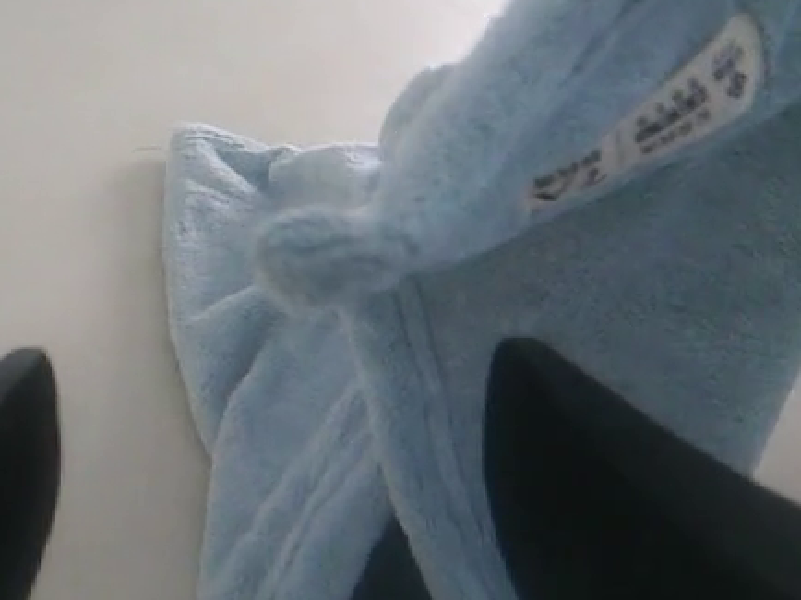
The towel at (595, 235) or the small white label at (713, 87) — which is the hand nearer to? the small white label
